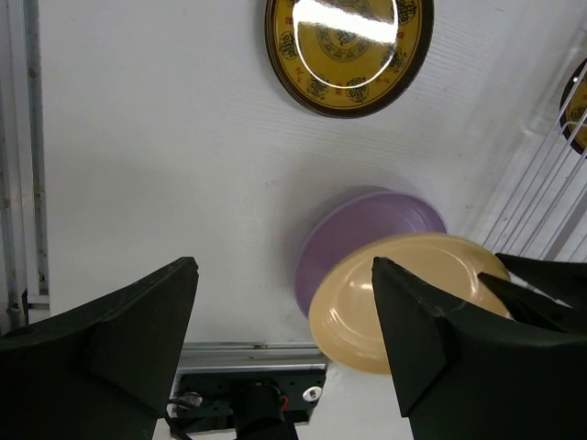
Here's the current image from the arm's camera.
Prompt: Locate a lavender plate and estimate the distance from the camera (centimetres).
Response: column 357, row 238, 42 cm

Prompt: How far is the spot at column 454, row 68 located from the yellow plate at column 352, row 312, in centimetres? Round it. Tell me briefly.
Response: Best guess: 27 cm.

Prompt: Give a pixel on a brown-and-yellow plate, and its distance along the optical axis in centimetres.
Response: column 348, row 50, 32 cm

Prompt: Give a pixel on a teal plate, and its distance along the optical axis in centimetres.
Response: I'd need a view that shows the teal plate, and this one doesn't.

